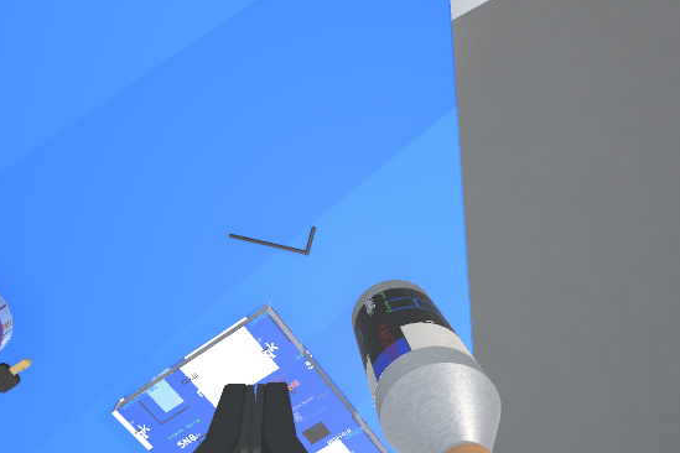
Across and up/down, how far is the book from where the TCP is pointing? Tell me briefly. Roughly 3.5 cm to the right and 16.9 cm down.
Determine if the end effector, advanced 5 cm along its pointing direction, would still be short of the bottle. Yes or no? Yes
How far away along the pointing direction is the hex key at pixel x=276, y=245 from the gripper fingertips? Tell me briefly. 20.3 cm from the fingertips.
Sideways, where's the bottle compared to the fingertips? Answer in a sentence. I'd say 8.5 cm to the right.
